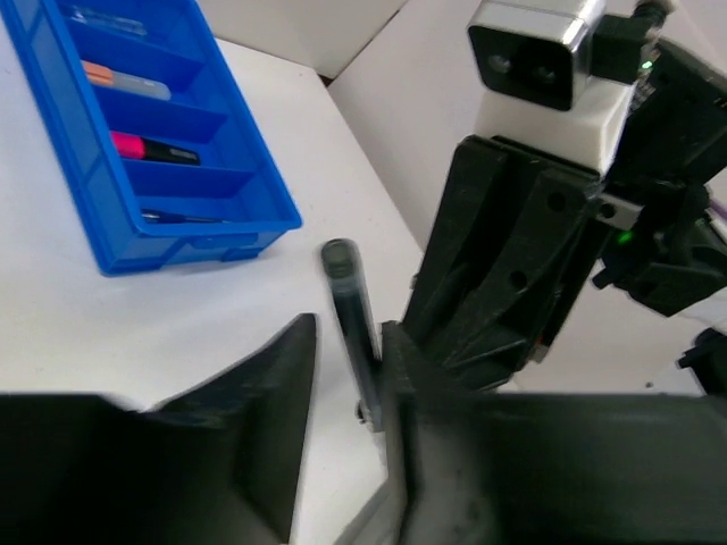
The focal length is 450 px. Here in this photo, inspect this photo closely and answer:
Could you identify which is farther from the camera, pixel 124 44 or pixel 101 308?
pixel 124 44

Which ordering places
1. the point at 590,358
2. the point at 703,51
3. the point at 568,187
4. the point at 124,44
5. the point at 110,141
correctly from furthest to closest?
the point at 590,358, the point at 703,51, the point at 124,44, the point at 110,141, the point at 568,187

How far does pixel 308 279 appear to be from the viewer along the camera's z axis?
1.975 ft

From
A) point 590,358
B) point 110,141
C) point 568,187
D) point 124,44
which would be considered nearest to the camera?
point 568,187

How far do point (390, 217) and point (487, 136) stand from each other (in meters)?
0.675

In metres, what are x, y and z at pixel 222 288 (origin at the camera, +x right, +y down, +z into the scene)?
(-0.154, 0.014, 0.487)

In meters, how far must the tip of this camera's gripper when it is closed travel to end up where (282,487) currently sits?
0.063

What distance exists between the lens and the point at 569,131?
178mm

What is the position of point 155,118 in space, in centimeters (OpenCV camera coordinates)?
(-22.8, -17.3, 48.5)

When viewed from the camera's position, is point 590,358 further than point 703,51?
Yes

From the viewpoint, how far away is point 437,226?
0.635 feet

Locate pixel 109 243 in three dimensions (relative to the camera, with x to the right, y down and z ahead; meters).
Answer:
(-0.220, -0.029, 0.384)

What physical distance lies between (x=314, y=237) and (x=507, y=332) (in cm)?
47.9

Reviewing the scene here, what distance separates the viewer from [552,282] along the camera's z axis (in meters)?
0.190

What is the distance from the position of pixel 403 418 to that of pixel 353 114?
0.999m

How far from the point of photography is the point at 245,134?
20.86 inches

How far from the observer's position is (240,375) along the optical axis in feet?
0.303

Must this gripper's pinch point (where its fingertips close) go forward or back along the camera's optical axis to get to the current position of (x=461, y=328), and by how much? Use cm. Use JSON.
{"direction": "forward", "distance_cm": 3.1}

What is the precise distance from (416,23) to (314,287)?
606 millimetres

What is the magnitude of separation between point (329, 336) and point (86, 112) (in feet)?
1.162

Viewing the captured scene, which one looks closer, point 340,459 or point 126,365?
point 126,365

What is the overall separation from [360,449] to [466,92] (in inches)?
26.54

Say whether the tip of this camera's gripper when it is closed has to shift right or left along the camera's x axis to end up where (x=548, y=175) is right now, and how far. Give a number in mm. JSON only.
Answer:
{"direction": "right", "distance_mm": 76}

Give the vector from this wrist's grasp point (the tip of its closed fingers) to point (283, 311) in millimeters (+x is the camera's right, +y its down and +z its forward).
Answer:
(-91, 26, 390)

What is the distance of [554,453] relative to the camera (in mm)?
32

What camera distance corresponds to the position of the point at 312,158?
2.505ft

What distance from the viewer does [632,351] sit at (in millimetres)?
785
